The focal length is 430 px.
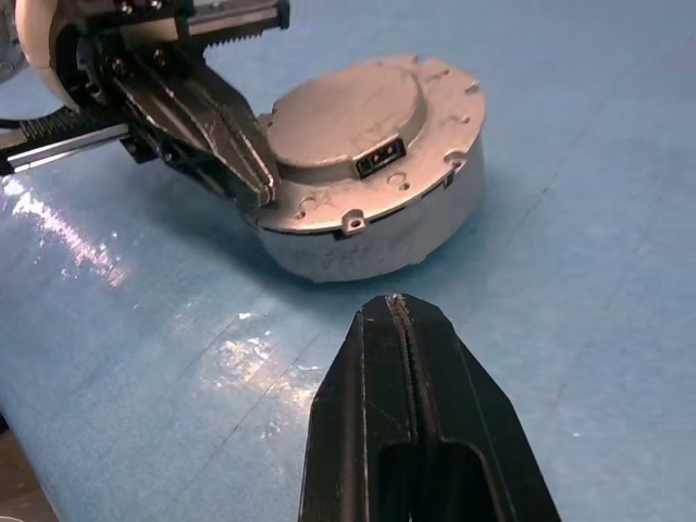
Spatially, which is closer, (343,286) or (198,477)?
(198,477)

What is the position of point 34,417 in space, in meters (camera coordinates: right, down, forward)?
(-0.119, 0.061, 0.163)

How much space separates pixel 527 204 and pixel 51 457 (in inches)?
7.78

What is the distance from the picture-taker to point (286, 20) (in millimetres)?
170

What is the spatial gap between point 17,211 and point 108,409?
174mm

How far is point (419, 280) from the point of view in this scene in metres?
0.154

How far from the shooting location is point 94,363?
171 millimetres

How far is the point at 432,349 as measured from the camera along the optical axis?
0.072 m

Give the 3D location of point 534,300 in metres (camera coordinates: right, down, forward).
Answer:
(0.063, 0.013, 0.139)

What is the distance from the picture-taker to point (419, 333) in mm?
76

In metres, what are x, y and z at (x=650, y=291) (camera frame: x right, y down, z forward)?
(0.095, 0.010, 0.130)

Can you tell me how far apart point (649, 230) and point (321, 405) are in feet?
0.442

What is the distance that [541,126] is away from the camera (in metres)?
0.186

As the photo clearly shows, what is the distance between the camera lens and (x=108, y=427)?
5.99 inches

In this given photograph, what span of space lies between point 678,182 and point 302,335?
0.144 meters

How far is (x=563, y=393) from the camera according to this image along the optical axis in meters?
0.121

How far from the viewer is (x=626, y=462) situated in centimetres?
10.8

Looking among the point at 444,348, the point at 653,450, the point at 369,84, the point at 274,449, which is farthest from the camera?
the point at 369,84

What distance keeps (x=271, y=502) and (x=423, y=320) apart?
0.082m

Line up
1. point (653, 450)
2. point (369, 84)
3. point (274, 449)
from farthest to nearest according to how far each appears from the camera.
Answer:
point (369, 84) → point (274, 449) → point (653, 450)

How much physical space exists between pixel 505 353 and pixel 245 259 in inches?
4.25

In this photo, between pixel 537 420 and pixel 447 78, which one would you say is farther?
pixel 447 78

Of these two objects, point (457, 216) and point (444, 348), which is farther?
point (457, 216)
